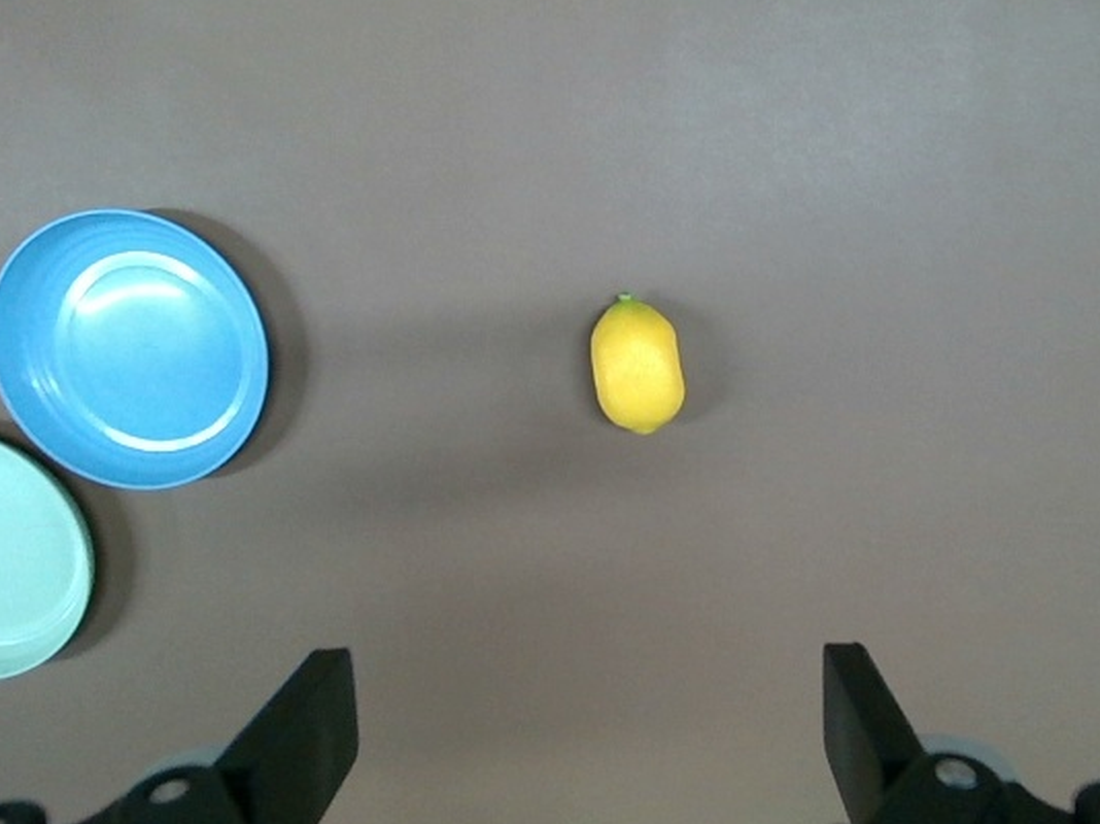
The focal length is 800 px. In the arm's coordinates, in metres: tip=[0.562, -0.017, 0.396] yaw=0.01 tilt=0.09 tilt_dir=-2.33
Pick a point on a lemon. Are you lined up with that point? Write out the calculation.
Lemon: at (635, 351)
Going straight down, the gripper lands at: (653, 364)
Offset right in the picture ≈ -0.011 m
Offset up in the picture ≈ 0.008 m
Picture right, in the arm's axes = (cos(yaw), sin(yaw)) = (cos(0.01), sin(0.01)) = (1.000, 0.010)
Picture up, in the arm's axes = (-sin(yaw), cos(yaw)) = (-0.010, 1.000)
Move = offset right × picture right + offset up × picture up = -0.011 × (1.000, 0.010) + 0.008 × (-0.010, 1.000) = (-0.011, 0.008) m
Goal = tip + move = (0.562, -0.017) + (-0.011, 0.008) = (0.551, -0.009) m
Length of the move = √((-0.011)² + 0.008²) = 0.014 m
Lined up (within 0.02 m)? 0.014 < 0.02, so yes
